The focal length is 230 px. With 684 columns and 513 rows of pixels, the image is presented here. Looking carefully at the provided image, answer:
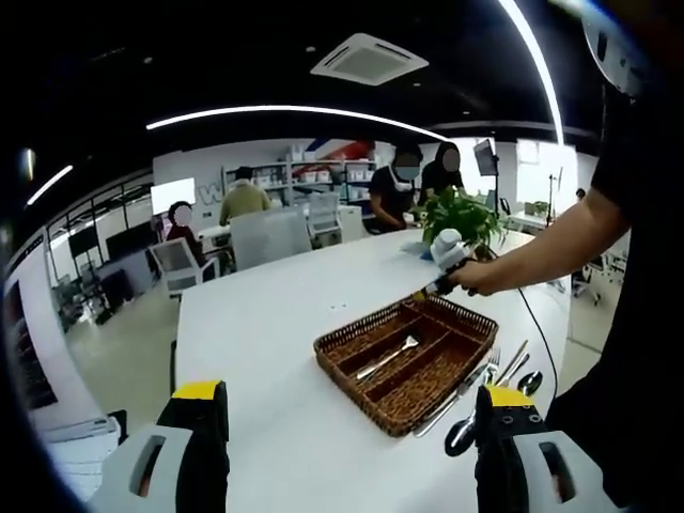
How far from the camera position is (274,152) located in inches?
187.38

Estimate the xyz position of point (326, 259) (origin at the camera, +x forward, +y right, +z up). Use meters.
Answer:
(1.082, -0.136, 0.090)

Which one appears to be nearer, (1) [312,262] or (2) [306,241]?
(1) [312,262]

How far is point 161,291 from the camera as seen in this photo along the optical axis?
2783 mm

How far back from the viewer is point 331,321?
1.972ft

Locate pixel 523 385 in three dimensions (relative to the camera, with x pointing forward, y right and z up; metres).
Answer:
(0.316, 0.333, -0.212)

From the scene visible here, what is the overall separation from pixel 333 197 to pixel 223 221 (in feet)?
4.85

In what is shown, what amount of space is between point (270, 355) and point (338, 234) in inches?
118.93

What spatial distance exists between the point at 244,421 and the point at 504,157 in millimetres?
6131

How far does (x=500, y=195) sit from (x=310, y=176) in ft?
15.69

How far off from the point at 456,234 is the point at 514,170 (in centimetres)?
549.5

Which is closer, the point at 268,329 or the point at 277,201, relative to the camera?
the point at 268,329

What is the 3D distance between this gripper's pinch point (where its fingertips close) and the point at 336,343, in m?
0.38

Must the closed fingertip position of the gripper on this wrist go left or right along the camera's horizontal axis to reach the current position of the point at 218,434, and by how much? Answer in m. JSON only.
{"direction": "left", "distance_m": 0.050}

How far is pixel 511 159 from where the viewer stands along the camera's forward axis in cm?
382.9

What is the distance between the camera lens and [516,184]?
155.02 inches

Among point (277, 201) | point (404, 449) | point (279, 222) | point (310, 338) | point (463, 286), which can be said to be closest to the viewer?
point (404, 449)

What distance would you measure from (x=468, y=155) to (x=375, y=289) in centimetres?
569.1

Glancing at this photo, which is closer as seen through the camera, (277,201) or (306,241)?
(306,241)

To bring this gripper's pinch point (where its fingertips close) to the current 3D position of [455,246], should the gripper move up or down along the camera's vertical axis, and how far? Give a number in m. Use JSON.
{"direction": "up", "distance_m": 0.116}

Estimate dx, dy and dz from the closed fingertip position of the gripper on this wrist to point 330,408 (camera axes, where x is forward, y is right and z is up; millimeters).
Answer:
(217, -38, -175)

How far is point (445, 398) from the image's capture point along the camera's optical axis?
32.9 cm

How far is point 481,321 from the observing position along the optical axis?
1.600ft

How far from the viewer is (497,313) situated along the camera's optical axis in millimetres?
562

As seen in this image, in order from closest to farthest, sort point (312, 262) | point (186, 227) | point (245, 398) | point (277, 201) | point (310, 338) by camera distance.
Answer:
1. point (245, 398)
2. point (310, 338)
3. point (312, 262)
4. point (186, 227)
5. point (277, 201)

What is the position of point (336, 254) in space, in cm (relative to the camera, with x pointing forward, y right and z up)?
(114.3, -9.4, 11.7)

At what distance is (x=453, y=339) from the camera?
45.6cm
